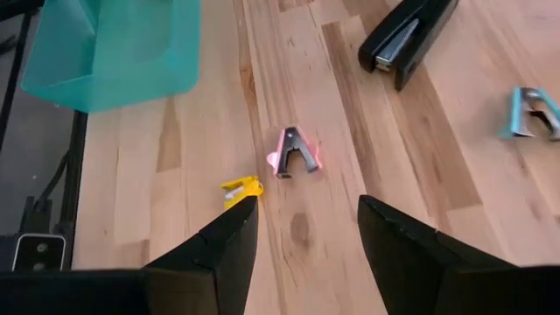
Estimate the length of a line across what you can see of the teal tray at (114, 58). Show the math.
Physical span ≈ 19.0 cm
Edges: (30, 56), (199, 56)
Span in the image = 199 − 30 = 169 px
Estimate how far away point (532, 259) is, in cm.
21.1
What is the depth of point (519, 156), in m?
0.236
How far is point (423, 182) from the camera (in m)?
0.247
